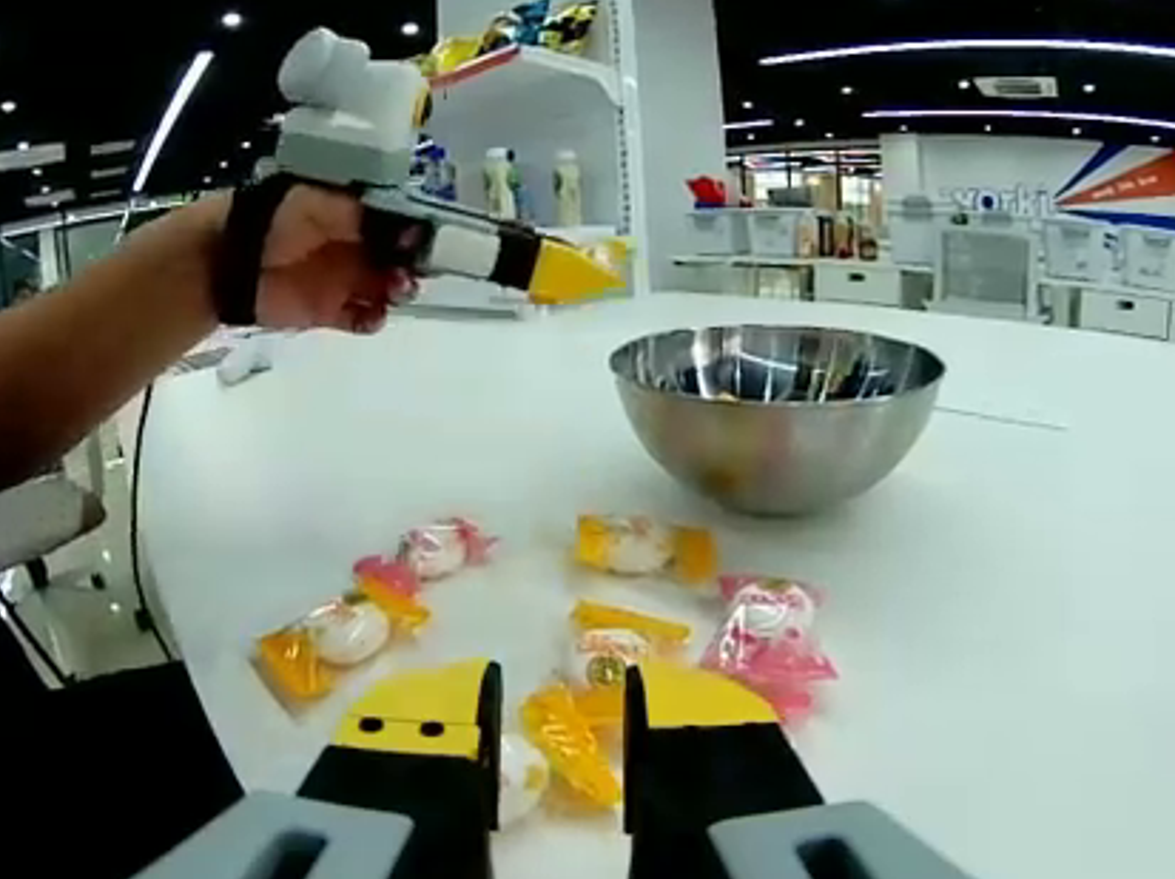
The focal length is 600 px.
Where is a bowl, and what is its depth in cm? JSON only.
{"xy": [766, 416], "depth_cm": 25.3}
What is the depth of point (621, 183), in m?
1.294
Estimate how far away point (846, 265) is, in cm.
229.3
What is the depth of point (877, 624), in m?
0.220
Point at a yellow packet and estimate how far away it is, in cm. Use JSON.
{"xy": [633, 544], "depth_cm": 28.1}
